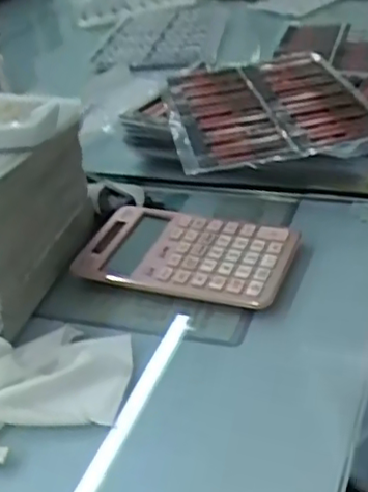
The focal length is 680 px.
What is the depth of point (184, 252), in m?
0.58
